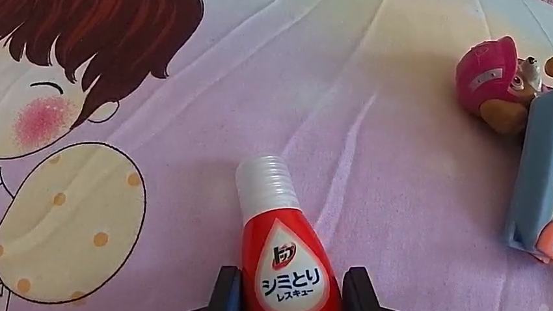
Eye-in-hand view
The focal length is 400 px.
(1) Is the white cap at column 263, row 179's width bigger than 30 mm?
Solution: No
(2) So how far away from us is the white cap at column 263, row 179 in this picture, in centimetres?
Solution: About 13 cm
